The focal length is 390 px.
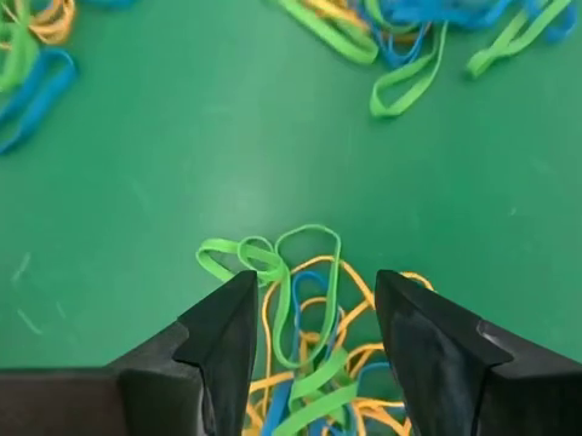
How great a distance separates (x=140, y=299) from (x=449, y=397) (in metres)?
0.180

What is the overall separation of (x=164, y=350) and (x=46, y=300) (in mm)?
192

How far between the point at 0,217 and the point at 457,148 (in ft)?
0.846

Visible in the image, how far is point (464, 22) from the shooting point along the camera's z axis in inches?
8.14

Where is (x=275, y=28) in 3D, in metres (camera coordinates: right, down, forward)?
(-0.009, -0.107, 0.221)

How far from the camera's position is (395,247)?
20.5 centimetres

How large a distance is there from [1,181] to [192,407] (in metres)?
0.236

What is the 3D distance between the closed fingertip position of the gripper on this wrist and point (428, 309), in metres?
0.037

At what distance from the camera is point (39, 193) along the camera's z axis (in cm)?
22.0

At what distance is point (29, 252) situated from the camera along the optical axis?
21.7cm

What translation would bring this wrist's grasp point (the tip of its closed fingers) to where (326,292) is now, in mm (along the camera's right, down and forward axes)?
(11, 18, 94)

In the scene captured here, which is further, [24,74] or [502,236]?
[24,74]

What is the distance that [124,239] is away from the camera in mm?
214

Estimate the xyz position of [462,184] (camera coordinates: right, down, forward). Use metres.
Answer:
(0.089, -0.017, 0.207)

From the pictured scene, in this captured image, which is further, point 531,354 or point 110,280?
point 110,280

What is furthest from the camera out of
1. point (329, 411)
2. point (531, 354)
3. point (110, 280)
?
point (110, 280)

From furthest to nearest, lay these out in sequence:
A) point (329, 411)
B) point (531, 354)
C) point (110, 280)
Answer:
1. point (110, 280)
2. point (329, 411)
3. point (531, 354)

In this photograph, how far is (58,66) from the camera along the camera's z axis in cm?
22.5

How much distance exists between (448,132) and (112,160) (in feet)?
0.607

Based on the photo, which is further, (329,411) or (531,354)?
(329,411)

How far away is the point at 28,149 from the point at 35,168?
0.013 m

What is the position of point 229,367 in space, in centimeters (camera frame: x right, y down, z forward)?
(-1.1, 2.6, 6.9)

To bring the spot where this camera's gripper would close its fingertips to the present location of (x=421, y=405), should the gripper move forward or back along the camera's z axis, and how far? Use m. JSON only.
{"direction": "back", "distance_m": 0.032}

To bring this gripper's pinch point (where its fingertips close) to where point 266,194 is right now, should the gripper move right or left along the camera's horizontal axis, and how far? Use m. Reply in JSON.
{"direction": "left", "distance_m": 0.021}

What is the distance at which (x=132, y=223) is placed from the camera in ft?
0.704

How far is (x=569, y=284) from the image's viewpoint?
0.650 ft

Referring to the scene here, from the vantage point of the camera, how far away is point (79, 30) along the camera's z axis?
0.228m
